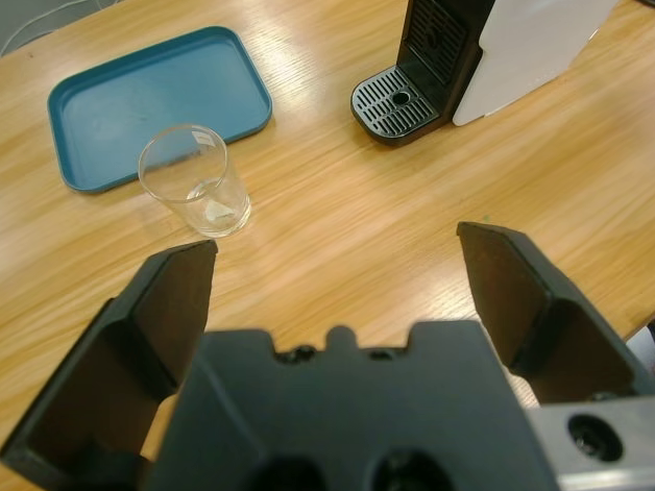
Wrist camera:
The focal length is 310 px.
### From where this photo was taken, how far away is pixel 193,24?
423 millimeters

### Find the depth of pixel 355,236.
321 millimeters

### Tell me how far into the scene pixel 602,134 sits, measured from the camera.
360 millimeters

